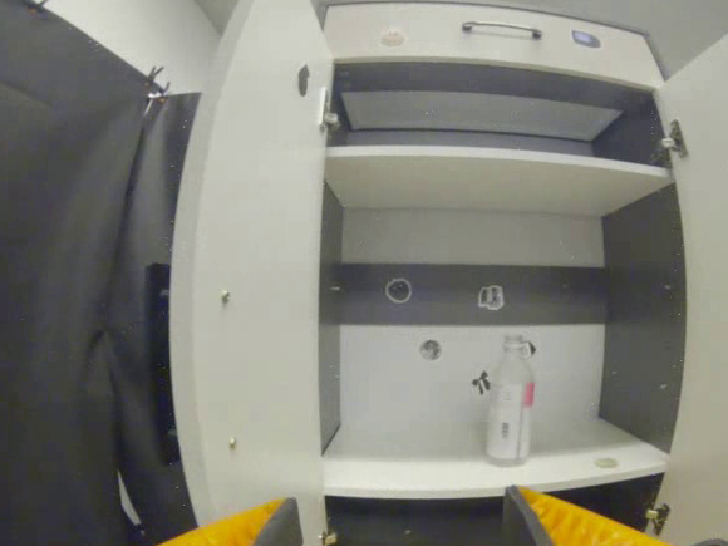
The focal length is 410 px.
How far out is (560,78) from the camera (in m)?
0.480

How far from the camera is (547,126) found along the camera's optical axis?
25.95 inches

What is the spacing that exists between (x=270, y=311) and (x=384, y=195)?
0.419m

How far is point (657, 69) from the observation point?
1.423 feet

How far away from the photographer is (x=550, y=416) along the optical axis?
66.3 cm

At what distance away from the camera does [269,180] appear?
0.963 feet

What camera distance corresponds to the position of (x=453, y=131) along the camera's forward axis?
0.729 meters

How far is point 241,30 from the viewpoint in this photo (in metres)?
0.208

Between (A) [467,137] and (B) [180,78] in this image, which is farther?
(B) [180,78]

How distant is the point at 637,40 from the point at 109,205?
131.9 centimetres

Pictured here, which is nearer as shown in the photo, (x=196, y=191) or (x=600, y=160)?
(x=196, y=191)

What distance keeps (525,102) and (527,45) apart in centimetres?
13.4

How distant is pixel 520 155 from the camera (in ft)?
1.569

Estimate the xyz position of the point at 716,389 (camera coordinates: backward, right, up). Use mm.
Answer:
(-314, 410, -148)

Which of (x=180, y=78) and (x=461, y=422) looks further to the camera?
(x=180, y=78)

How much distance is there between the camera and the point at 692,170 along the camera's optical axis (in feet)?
1.271

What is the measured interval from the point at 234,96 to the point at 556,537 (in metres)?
0.288

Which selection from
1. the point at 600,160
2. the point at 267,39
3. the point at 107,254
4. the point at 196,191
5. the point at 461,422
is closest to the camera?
the point at 196,191

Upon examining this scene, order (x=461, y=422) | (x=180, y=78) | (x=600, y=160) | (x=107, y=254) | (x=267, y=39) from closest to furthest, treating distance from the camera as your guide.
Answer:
(x=267, y=39) < (x=600, y=160) < (x=461, y=422) < (x=107, y=254) < (x=180, y=78)

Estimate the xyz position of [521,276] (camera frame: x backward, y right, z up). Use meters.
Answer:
(-0.706, 0.293, -0.005)

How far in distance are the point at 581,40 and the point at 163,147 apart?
1127 millimetres

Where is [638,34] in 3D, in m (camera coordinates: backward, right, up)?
(-0.442, 0.450, 0.476)

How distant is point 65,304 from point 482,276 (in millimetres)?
972
